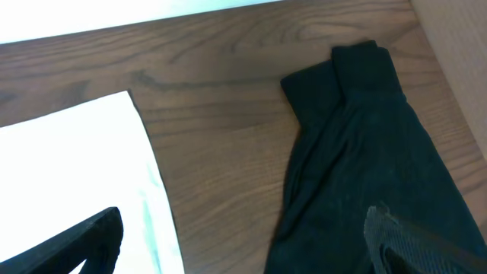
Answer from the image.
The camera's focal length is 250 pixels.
> I need the distance from the fingertips to the black garment at x=358, y=152. No need to be exact.
~24 centimetres.
